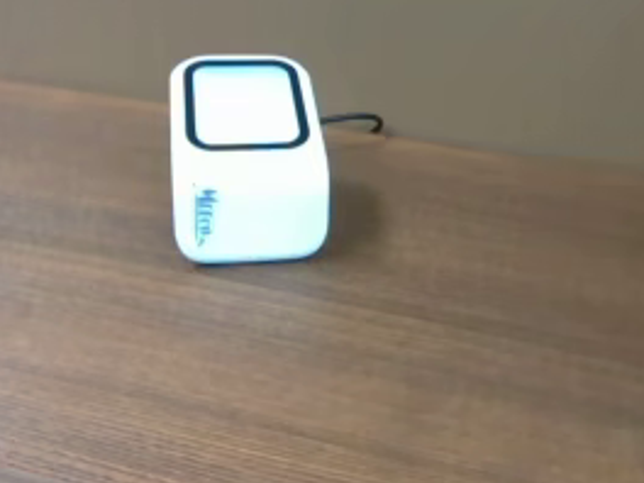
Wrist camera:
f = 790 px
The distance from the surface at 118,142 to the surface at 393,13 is 23 cm.
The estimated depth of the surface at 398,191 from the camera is 56 cm.
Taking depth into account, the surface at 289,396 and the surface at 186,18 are 38 cm apart.
